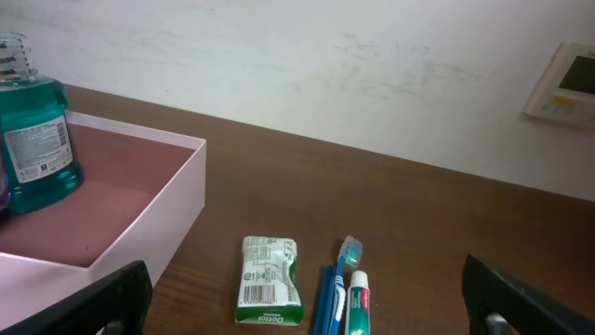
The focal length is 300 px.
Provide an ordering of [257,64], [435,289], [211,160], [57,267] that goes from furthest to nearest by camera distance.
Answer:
[257,64] → [211,160] → [435,289] → [57,267]

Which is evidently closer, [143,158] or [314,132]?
[143,158]

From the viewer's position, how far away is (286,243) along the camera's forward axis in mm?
310

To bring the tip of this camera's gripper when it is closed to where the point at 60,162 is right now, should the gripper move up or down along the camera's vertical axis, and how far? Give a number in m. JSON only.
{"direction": "up", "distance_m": 0.040}

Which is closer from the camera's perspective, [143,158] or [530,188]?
[143,158]

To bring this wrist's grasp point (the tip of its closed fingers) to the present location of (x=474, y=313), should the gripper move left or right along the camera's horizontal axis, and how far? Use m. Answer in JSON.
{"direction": "right", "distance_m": 0.052}

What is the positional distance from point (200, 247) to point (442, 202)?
39.3cm

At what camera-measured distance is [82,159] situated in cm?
36.5

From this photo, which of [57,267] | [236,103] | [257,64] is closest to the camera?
[57,267]

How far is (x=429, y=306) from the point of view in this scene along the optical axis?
1.014 feet

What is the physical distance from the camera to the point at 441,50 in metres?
0.53

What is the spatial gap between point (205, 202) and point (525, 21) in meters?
0.58

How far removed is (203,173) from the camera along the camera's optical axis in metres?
0.34

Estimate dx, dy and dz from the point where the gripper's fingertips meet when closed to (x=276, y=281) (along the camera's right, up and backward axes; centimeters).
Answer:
(-1.6, -6.4, -16.4)

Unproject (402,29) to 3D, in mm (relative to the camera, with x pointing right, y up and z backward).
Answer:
(185, 237, -518)

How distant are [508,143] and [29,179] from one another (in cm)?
74.6

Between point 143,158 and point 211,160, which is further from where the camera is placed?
point 211,160

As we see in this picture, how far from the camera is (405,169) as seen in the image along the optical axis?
588mm

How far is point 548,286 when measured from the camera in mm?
370

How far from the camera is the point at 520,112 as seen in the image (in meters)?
0.56

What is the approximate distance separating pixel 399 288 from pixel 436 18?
0.44 m

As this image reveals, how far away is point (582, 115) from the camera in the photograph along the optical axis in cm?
53.9

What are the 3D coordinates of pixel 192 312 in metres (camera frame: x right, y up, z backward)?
(-0.088, -0.125, -0.258)

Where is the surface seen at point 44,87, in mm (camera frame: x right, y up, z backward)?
(-242, 76, -288)

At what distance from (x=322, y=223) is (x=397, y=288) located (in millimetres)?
119

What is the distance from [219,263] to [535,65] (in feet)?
1.97

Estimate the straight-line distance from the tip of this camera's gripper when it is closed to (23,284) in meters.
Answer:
0.18
